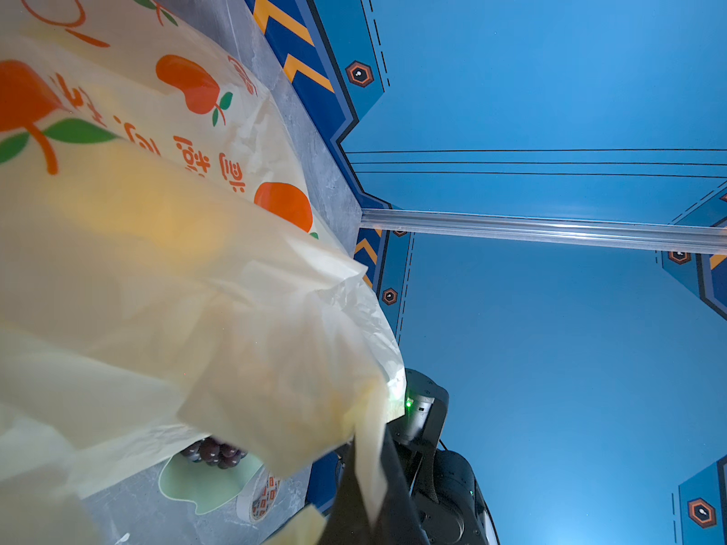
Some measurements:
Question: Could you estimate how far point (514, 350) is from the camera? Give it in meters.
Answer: 0.743 meters.

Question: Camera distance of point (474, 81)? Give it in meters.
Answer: About 0.458 meters from the camera.

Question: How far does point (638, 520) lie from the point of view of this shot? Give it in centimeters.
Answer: Depth: 59.8 centimeters.

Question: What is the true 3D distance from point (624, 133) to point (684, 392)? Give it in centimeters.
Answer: I'd say 53.6 centimeters.

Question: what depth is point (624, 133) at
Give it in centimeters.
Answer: It's roughly 48.8 centimeters from the lens.

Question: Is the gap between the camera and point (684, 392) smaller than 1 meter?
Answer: Yes.

